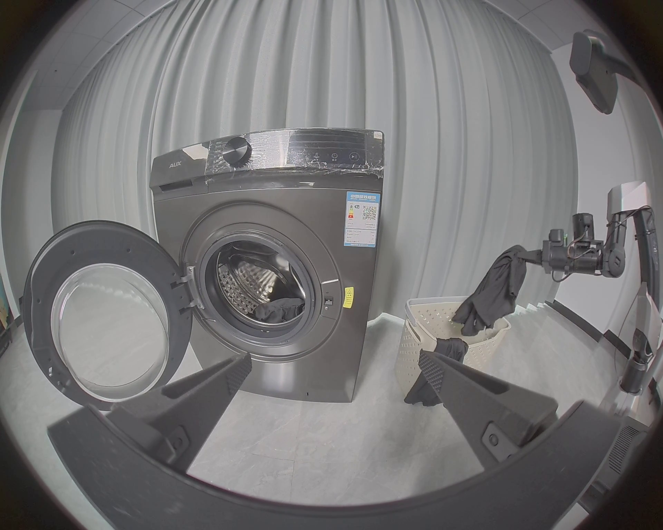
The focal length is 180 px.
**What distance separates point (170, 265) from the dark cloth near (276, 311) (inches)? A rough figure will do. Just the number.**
15

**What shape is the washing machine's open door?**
The washing machine's door is round.

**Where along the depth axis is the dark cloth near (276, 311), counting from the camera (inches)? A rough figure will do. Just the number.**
25

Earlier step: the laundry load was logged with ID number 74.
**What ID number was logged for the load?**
Number 74

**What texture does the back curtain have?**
The curtain has vertical folds running down it.

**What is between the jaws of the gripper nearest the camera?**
Nothing is held between the nearest gripper's jaws.

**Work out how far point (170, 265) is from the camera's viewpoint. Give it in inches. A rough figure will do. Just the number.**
14

